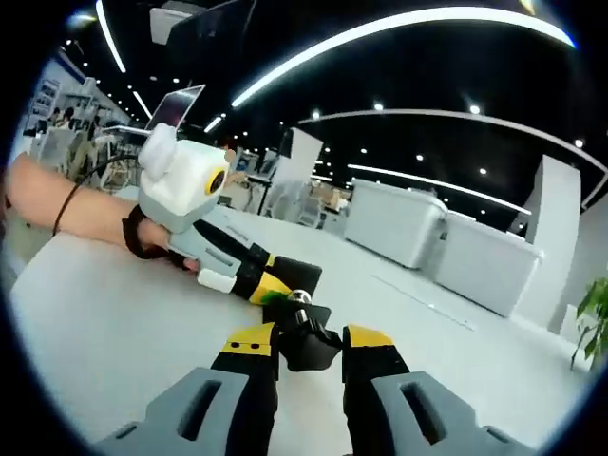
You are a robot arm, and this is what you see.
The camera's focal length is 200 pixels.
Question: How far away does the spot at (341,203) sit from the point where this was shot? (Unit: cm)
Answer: 449.8

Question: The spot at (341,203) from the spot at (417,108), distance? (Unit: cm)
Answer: 264.9

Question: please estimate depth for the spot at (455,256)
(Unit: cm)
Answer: 54.2

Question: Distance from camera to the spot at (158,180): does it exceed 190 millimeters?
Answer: no

